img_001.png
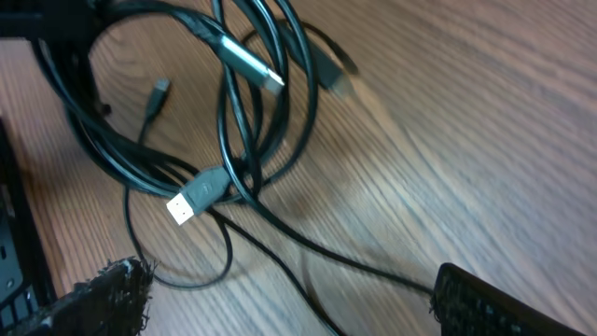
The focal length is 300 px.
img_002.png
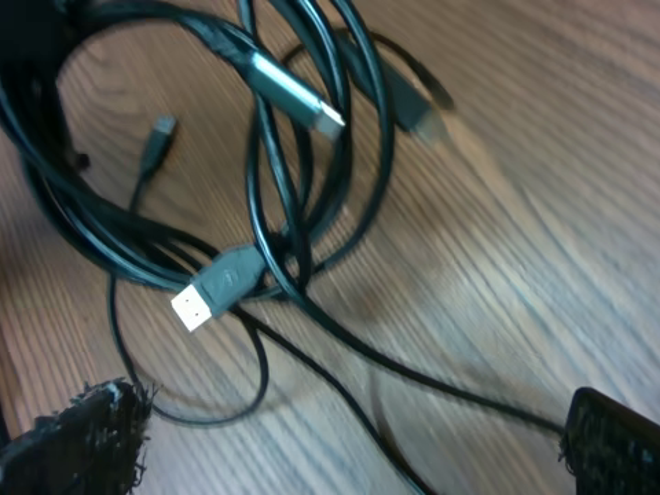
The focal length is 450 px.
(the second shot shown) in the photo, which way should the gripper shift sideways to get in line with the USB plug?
left
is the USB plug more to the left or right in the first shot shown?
left
